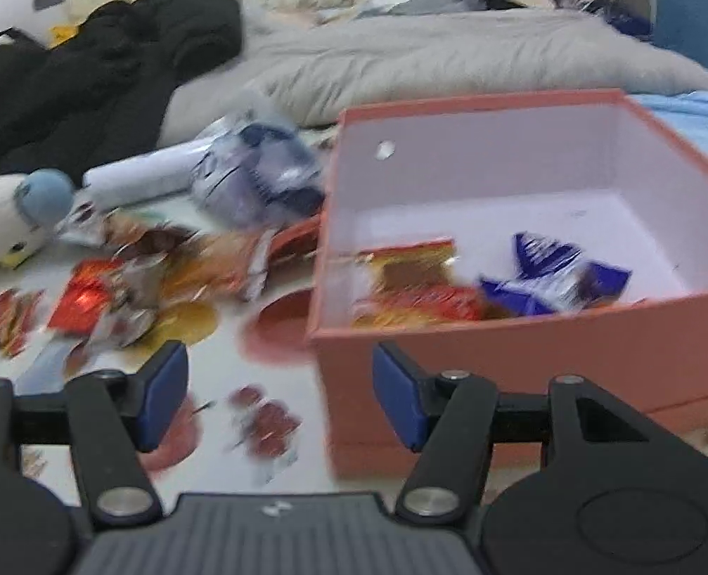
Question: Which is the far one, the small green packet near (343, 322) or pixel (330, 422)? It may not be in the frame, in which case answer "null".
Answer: null

Question: Point to a red-and-gold packet, then give the depth in inches. It may not be in the frame, in which case answer "null".
Answer: (413, 278), 17.3 in

Question: Pixel (3, 230) is how far from the camera? [inches]
Answer: 19.2 in

